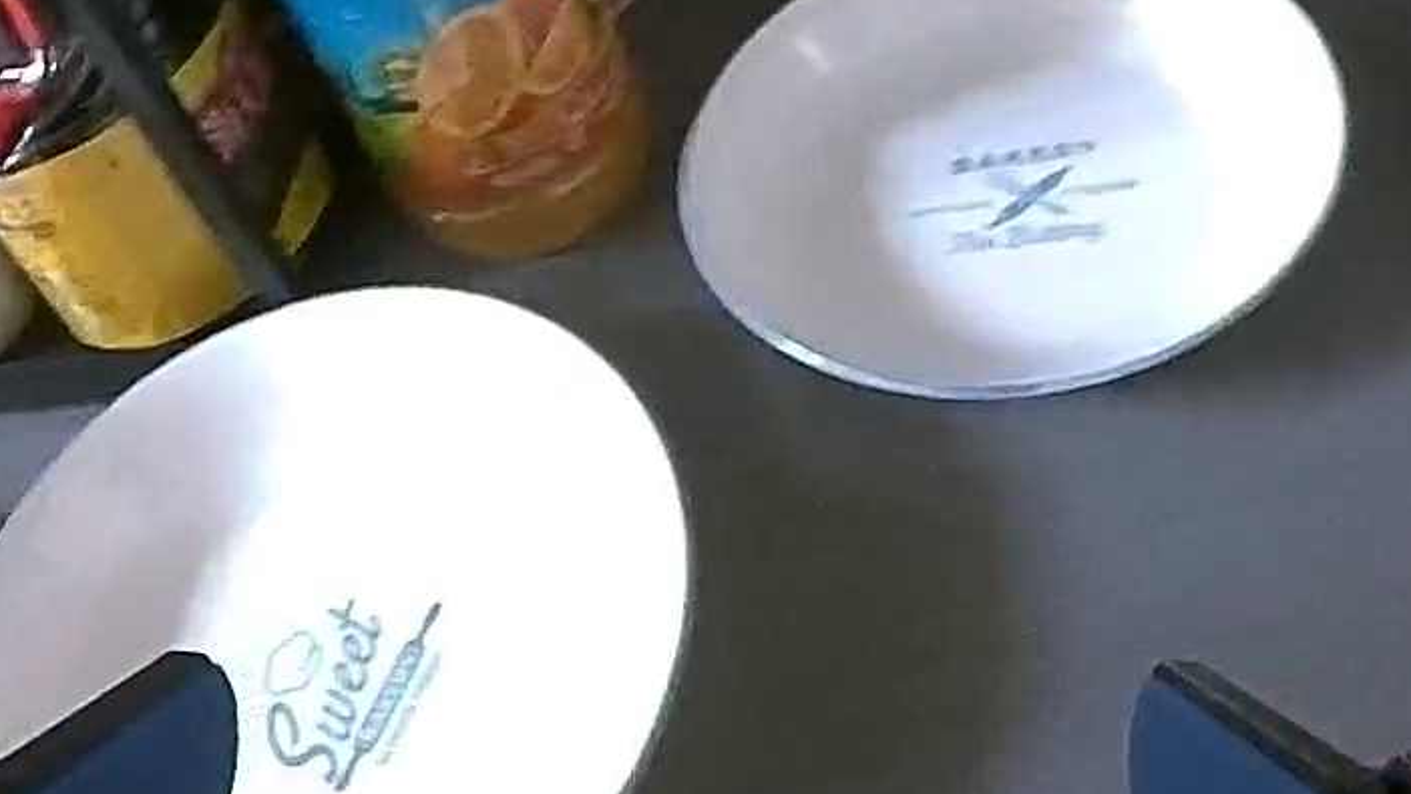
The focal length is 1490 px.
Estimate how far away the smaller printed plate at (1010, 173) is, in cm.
40.2
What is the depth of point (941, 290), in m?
0.393
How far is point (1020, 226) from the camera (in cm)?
40.1
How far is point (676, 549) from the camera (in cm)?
32.4
